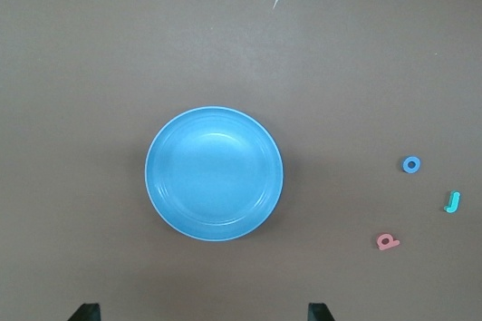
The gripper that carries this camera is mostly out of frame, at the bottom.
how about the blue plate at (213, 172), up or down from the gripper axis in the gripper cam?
Up
